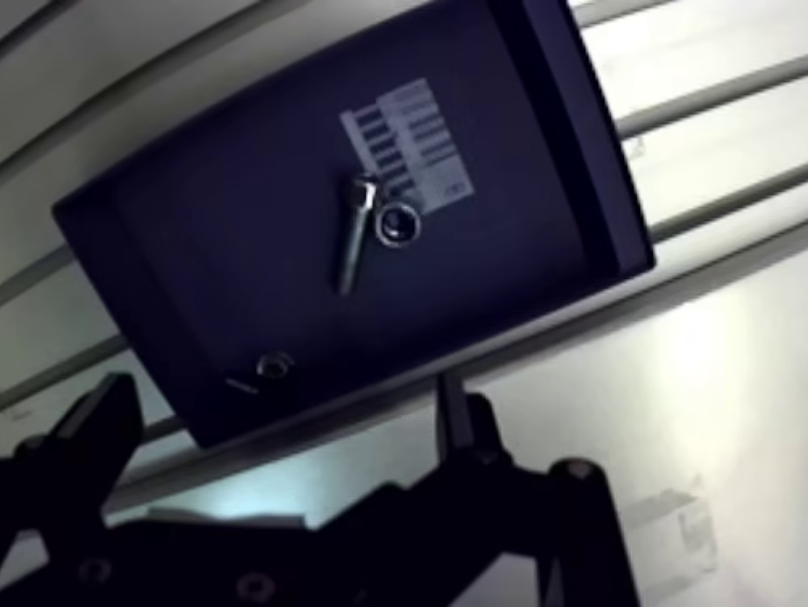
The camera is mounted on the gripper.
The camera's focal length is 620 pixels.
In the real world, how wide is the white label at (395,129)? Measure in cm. ~3.5 cm
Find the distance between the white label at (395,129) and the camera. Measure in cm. ~23.1 cm
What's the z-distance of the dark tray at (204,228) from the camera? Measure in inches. ~9.7 in
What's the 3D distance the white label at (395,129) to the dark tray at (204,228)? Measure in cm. ~8.8 cm
